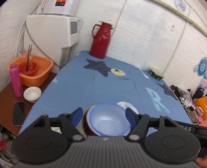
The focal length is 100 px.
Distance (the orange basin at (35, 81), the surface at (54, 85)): 22.8 cm
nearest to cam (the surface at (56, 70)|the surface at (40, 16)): The surface at (40, 16)
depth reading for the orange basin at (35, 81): 44.6 cm
